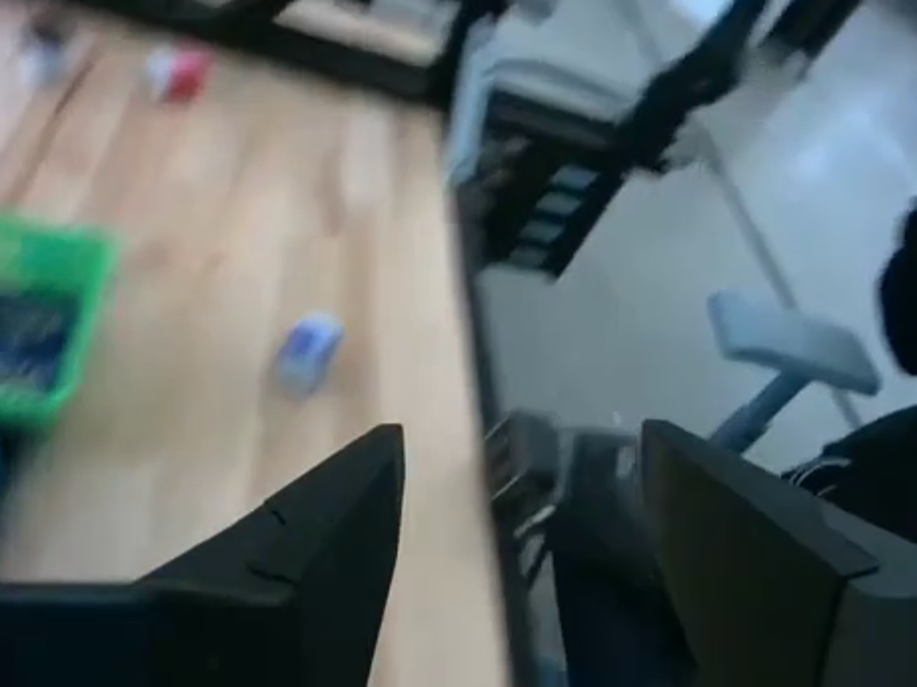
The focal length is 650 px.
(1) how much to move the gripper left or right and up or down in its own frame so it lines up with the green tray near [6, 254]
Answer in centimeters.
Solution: The gripper should go 25.9 cm left and 2.2 cm down.
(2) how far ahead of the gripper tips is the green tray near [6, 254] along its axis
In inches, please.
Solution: 9.5 in along the approach axis.
